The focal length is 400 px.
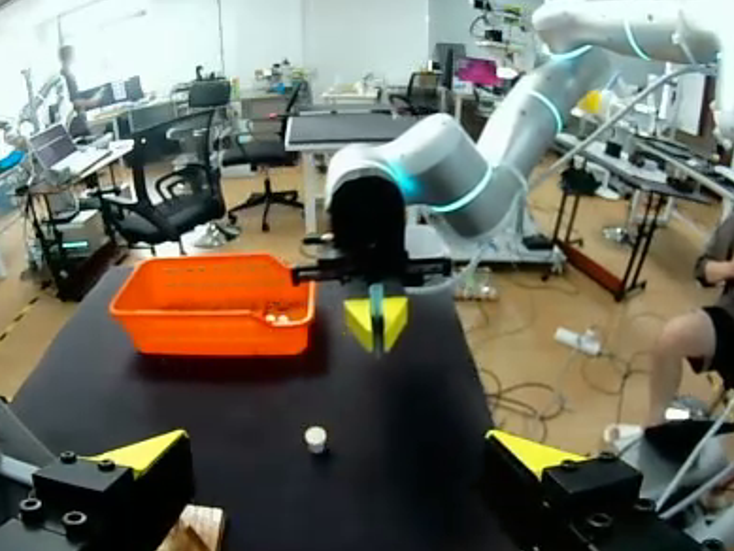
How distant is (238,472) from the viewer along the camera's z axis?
0.39 meters

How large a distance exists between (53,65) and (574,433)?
7.08 m

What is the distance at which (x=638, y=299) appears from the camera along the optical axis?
206.9 centimetres

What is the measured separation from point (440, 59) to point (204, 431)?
5257mm

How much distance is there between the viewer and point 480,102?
4322 mm

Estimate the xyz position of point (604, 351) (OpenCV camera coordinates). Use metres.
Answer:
(1.164, 0.356, 1.683)

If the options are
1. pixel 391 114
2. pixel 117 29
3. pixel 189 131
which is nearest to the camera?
pixel 189 131

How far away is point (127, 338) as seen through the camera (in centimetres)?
55.5

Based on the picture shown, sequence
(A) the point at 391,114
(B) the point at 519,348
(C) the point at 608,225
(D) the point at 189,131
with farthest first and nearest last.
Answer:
(C) the point at 608,225, (A) the point at 391,114, (D) the point at 189,131, (B) the point at 519,348

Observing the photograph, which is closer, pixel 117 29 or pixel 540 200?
pixel 540 200

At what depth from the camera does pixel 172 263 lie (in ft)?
1.94

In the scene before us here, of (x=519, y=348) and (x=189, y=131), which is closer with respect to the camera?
(x=519, y=348)

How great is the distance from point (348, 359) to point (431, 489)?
0.22 meters

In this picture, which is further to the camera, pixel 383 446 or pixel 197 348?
pixel 197 348

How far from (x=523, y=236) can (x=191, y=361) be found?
89.89 inches

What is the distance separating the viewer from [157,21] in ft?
13.11

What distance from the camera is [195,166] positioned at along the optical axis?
1805mm

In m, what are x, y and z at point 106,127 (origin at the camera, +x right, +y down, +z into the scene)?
(-3.395, -2.024, 4.237)

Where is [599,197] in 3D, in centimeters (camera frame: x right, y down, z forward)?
(247.5, -84.4, 370.1)

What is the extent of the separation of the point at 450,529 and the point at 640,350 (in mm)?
1901

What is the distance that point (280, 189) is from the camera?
3213 millimetres

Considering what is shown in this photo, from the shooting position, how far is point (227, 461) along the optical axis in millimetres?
396

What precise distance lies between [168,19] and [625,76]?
6.40m
